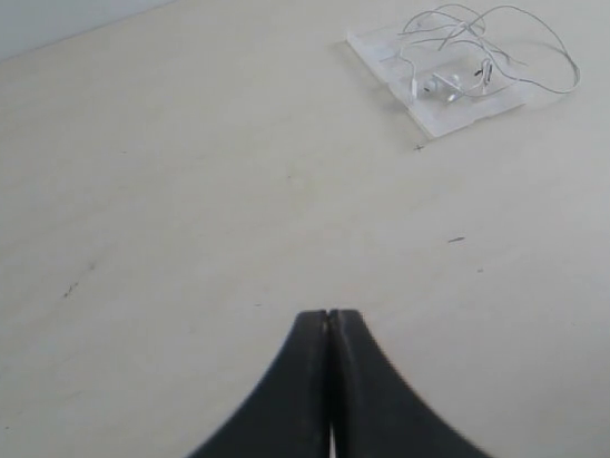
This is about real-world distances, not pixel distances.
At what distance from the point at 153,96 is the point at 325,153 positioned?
0.206 metres

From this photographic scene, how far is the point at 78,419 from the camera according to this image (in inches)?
14.89

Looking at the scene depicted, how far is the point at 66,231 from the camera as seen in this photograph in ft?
1.569

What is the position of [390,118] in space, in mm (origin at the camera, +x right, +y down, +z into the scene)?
(83, -107, 526)

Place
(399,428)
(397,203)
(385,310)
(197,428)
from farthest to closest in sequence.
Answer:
(397,203)
(385,310)
(197,428)
(399,428)

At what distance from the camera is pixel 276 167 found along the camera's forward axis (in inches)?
19.69

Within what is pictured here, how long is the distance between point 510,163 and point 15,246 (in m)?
0.430

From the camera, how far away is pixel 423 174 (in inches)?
18.85

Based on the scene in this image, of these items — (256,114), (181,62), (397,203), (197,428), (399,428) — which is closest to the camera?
(399,428)

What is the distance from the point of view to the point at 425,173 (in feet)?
1.573

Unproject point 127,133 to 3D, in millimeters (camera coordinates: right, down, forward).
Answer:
(-176, -95, 548)

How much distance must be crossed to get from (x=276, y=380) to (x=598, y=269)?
1.274 ft

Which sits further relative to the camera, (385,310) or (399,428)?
(385,310)

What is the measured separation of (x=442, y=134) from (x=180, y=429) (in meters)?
0.332

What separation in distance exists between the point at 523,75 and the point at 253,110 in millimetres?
277

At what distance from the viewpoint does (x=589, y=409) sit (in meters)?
0.347

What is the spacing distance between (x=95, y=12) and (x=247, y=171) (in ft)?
1.052

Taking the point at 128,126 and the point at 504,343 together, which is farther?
the point at 128,126

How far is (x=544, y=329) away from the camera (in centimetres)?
38.2

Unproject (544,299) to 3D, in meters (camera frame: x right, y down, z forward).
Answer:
(0.173, 0.050, 0.395)

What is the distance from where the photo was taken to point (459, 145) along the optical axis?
0.495 meters

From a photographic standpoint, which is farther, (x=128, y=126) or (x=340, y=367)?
(x=128, y=126)

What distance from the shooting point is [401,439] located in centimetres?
7.1
